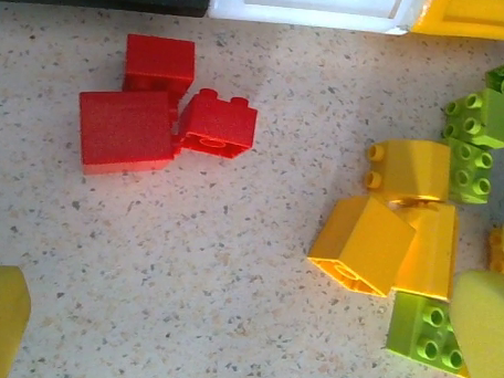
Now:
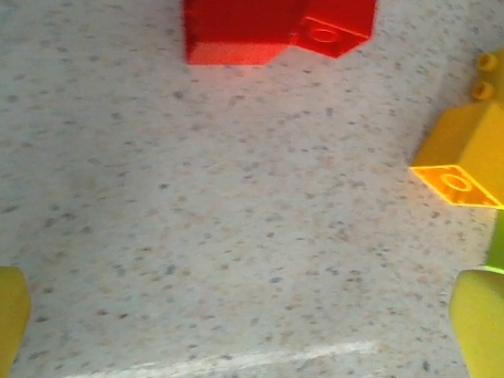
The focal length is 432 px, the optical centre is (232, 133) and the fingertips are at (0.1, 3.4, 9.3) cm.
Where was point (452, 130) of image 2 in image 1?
[339, 223]
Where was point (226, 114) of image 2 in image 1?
[123, 219]
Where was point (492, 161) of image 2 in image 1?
[372, 254]
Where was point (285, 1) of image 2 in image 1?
[169, 118]
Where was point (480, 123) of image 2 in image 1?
[360, 218]
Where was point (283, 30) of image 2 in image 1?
[165, 146]
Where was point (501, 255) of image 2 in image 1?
[397, 338]
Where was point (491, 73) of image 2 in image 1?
[379, 163]
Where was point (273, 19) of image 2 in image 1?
[156, 137]
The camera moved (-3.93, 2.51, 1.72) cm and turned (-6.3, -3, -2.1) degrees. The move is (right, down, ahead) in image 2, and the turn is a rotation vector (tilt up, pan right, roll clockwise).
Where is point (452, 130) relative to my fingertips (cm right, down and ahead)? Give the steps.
Match in image 1: (339, 223)
Lens distortion: small
With the camera's turn undone = (339, 223) rotated by (6.3, 3, 2.1) degrees = (359, 180)
Parallax in x = 359 - 452 = -93 px
Pixels from centre = 359 - 232 = 127 px
Depth = (focal length · move right - pixels from centre · move ahead) / parallax = (432 · (-3.93) - 127 · 1.72) / (-93) = (-1697.76 - 218.44) / (-93) = -1916.2 / (-93) = 20.6 cm
Right of the camera = (x - centre x) · depth / focal length = (452 - 232) · 20.6 / 432 = 10.5 cm
Down from the camera = (y - centre y) · depth / focal length = (130 - 133) · 20.6 / 432 = -0.1 cm
From the fingertips = (right, down, depth) - fingertips = (10.5, -0.1, 20.6) - (0.1, 3.4, 9.3) = (10.4, -3.5, 11.3) cm
Between the fingers? no
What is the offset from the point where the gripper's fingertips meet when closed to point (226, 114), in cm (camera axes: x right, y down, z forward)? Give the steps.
Match in image 1: (123, 219)
Lens distortion: small
With the camera's turn undone = (123, 219) rotated by (6.3, 3, 2.1) degrees = (146, 166)
Parallax in x = 146 - 226 = -80 px
Pixels from centre = 146 - 232 = -86 px
Depth = (focal length · move right - pixels from centre · move ahead) / parallax = (432 · (-3.93) - (-86) · 1.72) / (-80) = (-1697.76 - (-147.92)) / (-80) = -1549.84 / (-80) = 19.4 cm
Right of the camera = (x - centre x) · depth / focal length = (226 - 232) · 19.4 / 432 = -0.3 cm
Down from the camera = (y - centre y) · depth / focal length = (114 - 133) · 19.4 / 432 = -0.9 cm
From the fingertips = (right, down, depth) - fingertips = (-0.3, -0.9, 19.4) - (0.1, 3.4, 9.3) = (-0.4, -4.3, 10.1) cm
Between the fingers? no
